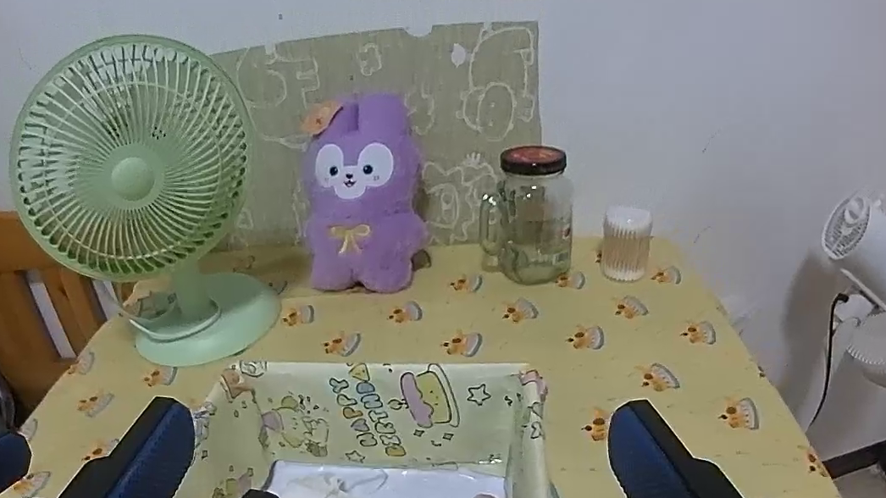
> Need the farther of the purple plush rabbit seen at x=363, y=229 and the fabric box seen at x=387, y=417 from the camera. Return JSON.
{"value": "purple plush rabbit"}
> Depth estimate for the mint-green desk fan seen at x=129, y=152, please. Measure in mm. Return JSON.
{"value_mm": 359}
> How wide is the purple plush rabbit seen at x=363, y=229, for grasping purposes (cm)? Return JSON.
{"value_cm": 11.8}
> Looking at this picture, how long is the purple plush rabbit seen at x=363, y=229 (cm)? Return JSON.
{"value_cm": 21.9}
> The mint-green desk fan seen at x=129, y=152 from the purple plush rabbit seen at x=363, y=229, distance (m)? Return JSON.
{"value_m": 0.267}
